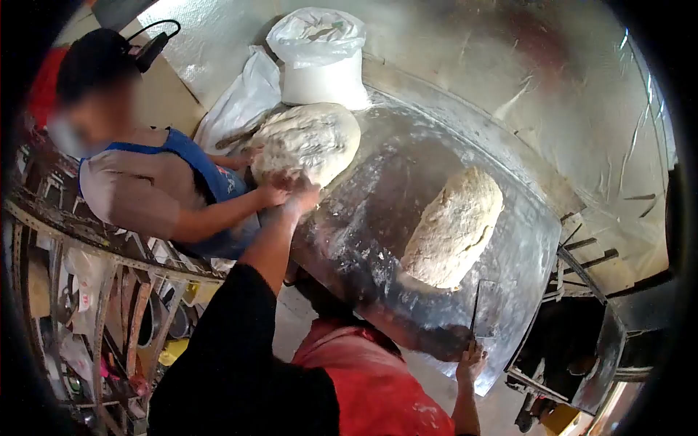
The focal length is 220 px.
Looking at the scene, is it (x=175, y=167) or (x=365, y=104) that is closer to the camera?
(x=175, y=167)

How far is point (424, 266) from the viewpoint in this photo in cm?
53.0

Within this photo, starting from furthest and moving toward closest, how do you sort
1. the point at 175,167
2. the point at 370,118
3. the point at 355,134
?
the point at 370,118, the point at 355,134, the point at 175,167

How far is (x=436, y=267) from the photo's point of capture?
0.52 m

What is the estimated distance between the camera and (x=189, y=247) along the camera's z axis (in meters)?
0.52

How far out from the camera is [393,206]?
0.70 m

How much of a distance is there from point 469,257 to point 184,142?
2.713ft

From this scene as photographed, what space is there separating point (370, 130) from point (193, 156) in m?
0.64

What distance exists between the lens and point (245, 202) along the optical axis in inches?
20.40

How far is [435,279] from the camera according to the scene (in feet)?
1.71

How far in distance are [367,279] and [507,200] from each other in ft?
1.99

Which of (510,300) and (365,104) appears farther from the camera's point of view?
(365,104)

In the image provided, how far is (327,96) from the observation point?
2.610 ft

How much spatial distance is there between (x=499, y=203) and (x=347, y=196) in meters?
0.50

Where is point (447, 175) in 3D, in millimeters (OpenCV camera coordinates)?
(374, -164, 730)

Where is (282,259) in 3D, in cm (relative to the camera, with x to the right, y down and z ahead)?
(-10.8, 6.8, 38.6)

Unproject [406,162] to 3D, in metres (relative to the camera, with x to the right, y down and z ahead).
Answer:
(0.222, -0.209, 0.746)

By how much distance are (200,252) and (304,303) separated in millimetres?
853

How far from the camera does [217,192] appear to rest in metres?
0.51

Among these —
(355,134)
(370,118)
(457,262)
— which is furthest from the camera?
(370,118)

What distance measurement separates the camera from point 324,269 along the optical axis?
67.0 cm

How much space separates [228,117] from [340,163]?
51.6 cm

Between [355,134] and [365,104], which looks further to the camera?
[365,104]
